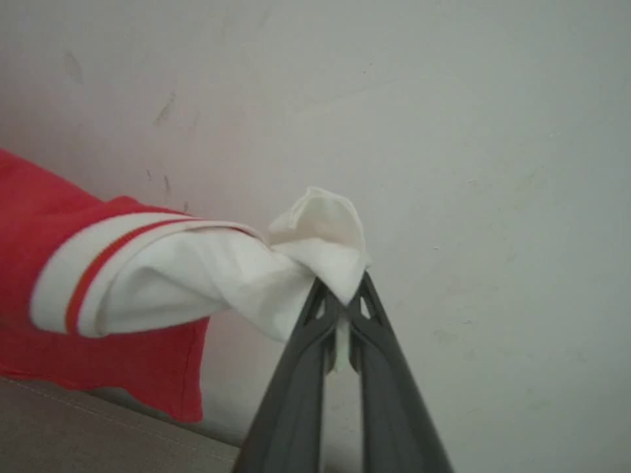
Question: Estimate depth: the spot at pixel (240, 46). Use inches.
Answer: 7.5 in.

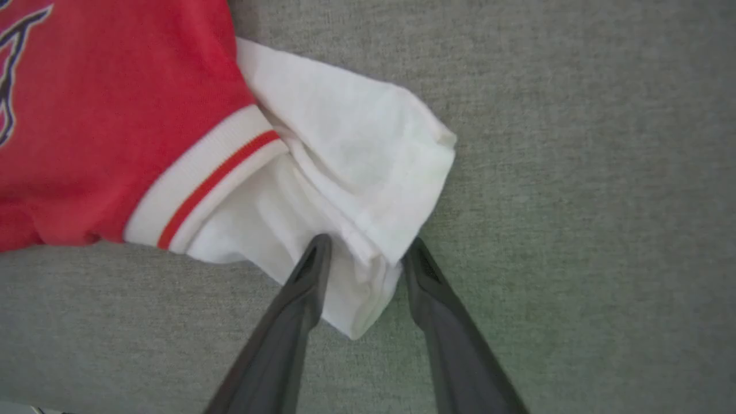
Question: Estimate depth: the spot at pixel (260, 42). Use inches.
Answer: 4.1 in.

